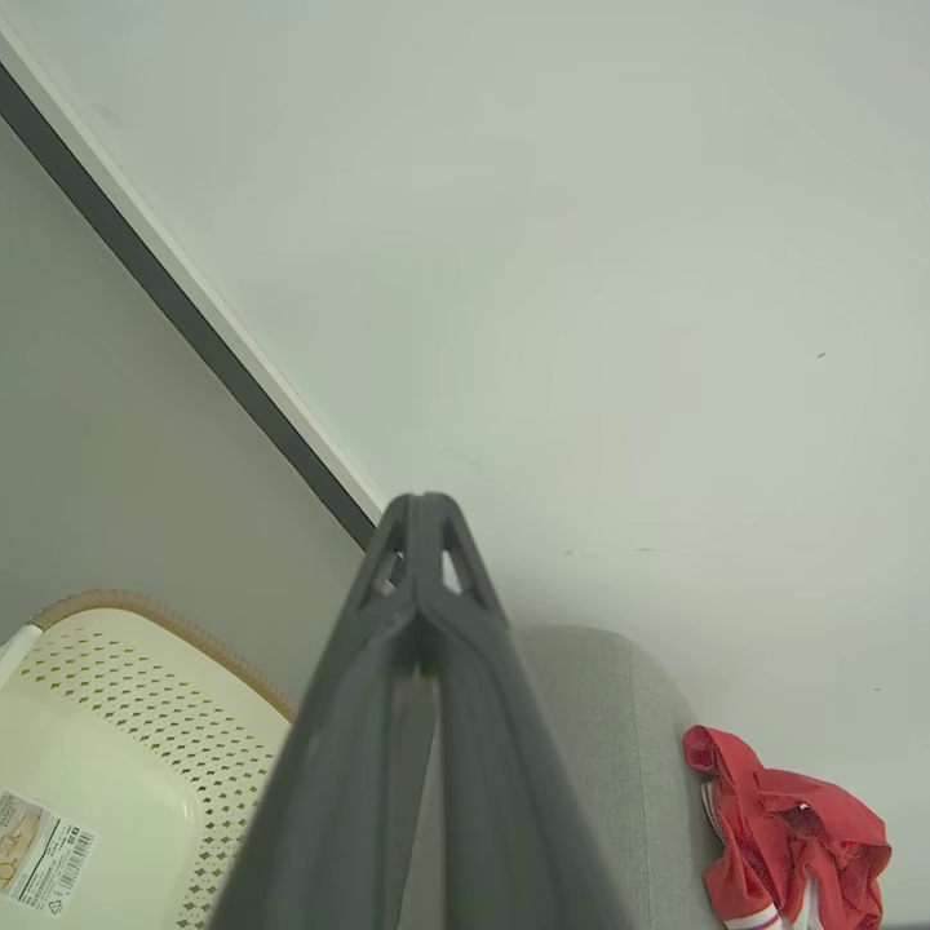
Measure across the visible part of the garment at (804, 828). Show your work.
Actual span ≈ 14.8 cm
Opposite edges: (716, 828), (884, 828)
Span in pixels = 884 − 716 = 168 px
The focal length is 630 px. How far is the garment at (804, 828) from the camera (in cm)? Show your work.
Distance = focal length × actual span ÷ span in pixels = 630 × 14.8 ÷ 168 = 55.5 cm
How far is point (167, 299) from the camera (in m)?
0.678
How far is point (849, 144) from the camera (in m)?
0.498
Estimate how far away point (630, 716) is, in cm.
63.5
